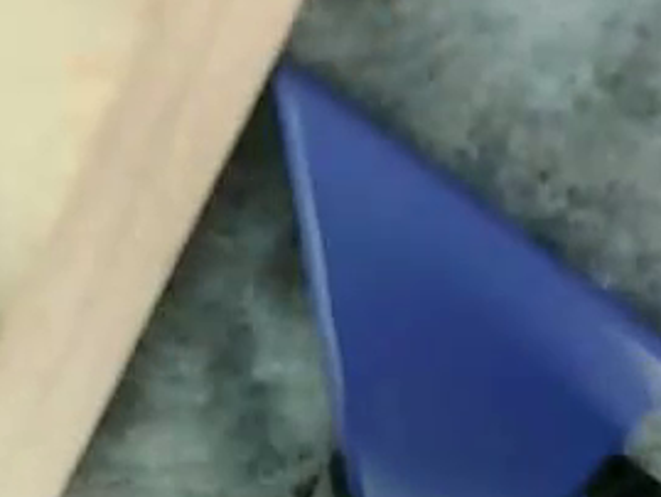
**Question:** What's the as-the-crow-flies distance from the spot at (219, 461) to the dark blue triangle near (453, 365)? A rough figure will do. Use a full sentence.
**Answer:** The vector from the spot at (219, 461) to the dark blue triangle near (453, 365) has a length of 4cm.

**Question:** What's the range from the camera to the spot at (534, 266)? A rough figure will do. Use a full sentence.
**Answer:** In camera coordinates, the spot at (534, 266) has a depth of 11cm.

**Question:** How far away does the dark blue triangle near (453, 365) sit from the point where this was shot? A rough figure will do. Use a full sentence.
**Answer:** The distance from the camera to the dark blue triangle near (453, 365) is 11cm.

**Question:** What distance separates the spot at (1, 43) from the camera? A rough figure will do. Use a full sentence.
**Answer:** From the lens, the spot at (1, 43) is about 12cm away.

